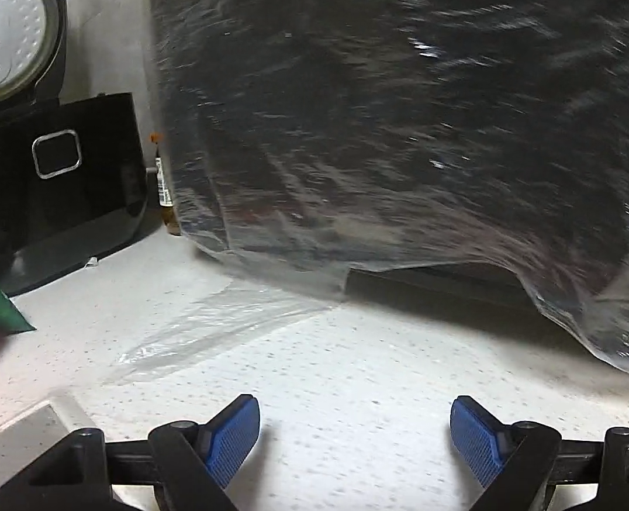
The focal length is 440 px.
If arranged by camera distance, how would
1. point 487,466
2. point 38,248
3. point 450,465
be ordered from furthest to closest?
point 38,248 > point 450,465 > point 487,466

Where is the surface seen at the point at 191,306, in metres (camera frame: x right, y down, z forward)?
(-0.084, 0.033, 0.287)

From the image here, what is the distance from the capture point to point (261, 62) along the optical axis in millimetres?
224

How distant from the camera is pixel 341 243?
23.6 cm

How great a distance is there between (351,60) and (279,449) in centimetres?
17.0

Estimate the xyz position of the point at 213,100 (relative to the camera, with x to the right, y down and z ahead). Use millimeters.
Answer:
(-66, -100, 263)

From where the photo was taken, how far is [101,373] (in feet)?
0.742

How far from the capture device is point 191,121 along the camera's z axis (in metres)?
0.288

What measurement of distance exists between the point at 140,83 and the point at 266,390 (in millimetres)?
538

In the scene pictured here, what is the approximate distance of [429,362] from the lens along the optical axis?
20.5 cm

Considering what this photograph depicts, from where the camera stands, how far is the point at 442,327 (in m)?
0.235

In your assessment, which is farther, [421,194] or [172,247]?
[172,247]

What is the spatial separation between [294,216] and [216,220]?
0.081 m

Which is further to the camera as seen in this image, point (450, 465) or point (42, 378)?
point (42, 378)

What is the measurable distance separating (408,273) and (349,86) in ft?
0.333

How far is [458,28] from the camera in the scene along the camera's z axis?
0.142 metres

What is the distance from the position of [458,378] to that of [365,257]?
79 mm

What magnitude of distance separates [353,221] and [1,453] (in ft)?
0.765

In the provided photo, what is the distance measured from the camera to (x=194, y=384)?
0.210 metres

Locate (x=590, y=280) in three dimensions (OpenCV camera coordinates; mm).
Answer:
(103, 7, 140)

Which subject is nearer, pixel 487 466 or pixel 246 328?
pixel 487 466

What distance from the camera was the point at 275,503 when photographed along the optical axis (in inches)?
5.37

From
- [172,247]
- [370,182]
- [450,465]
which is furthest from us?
[172,247]
